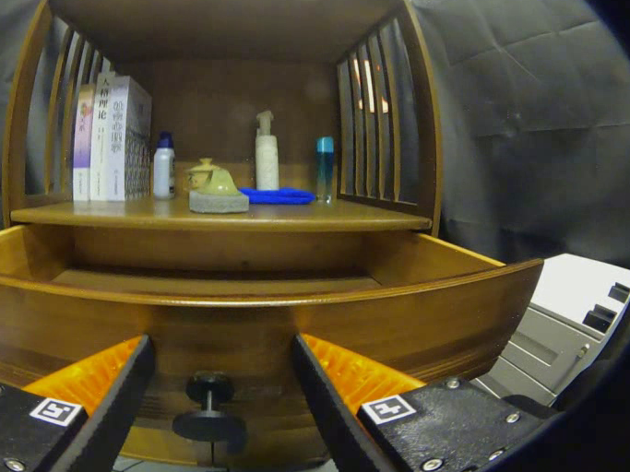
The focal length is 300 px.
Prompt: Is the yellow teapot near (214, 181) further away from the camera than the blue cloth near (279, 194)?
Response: no

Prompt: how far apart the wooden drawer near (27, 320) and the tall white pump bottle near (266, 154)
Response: Roughly 0.516 m.

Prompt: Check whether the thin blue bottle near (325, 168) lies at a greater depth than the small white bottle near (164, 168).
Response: yes

